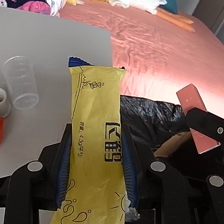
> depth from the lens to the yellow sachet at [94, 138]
Approx. 11.2 cm
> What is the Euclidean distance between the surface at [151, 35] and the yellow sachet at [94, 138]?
Approx. 125.1 cm
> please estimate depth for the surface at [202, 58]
Approx. 126.2 cm
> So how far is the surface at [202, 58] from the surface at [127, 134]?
Approx. 138.3 cm
